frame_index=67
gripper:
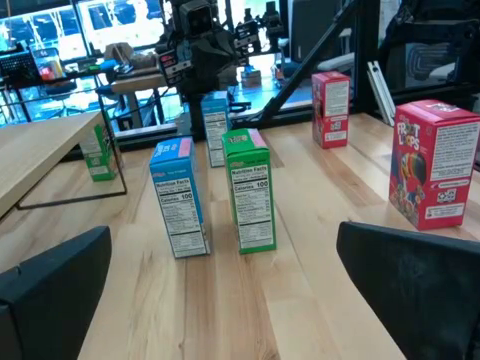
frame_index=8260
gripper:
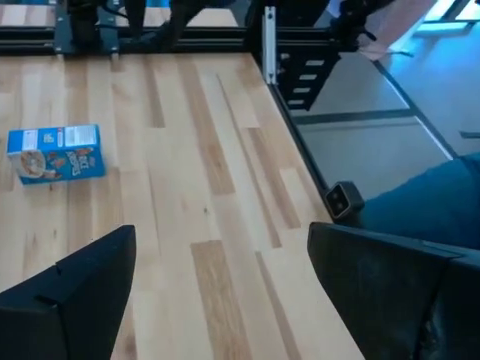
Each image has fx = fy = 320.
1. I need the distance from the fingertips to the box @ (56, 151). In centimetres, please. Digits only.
38.8
